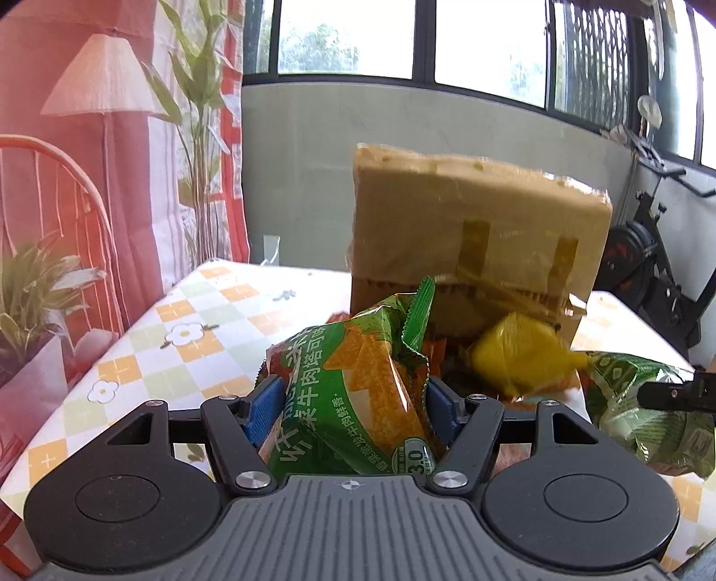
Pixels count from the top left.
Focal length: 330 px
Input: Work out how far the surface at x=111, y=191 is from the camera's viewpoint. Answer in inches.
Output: 14.5
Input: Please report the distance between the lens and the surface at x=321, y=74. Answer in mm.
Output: 1323
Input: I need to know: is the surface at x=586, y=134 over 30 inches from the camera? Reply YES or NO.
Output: YES
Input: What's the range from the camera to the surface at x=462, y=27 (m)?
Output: 1.207
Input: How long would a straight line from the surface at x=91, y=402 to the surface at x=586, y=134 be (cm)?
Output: 214.0
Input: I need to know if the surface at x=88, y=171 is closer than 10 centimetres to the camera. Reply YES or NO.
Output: NO
